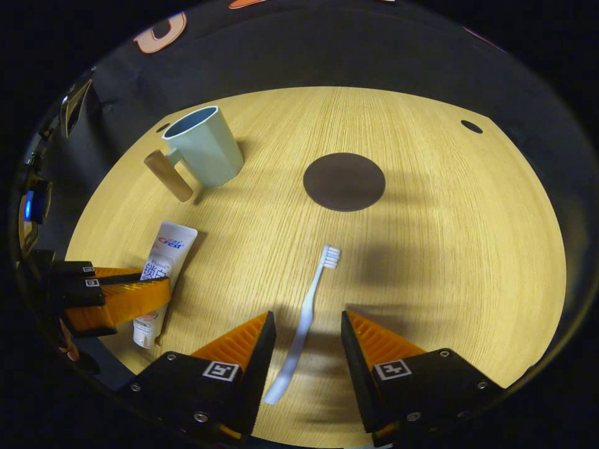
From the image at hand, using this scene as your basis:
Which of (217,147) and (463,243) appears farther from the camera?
(217,147)

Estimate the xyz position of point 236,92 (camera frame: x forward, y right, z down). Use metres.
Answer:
(0.452, -0.193, -0.449)

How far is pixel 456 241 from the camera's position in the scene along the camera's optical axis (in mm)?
150

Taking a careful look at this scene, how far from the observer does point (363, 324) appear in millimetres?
112

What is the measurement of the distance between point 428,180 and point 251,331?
24.1 centimetres

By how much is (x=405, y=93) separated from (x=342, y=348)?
56.0 cm

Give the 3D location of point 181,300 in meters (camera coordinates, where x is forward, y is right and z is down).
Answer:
(0.161, -0.119, 0.085)

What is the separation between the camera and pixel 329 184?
20.3 centimetres

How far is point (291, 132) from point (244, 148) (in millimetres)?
73

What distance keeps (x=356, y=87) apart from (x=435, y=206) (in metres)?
0.396

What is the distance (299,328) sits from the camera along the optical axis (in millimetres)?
135

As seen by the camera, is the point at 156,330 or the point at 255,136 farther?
the point at 255,136

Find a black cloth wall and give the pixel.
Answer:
(340, 56)

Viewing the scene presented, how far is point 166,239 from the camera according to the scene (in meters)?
0.169

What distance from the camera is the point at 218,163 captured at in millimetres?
205

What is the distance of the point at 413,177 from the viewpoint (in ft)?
0.642

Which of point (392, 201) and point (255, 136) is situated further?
point (255, 136)

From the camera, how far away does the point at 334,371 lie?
11.4 cm
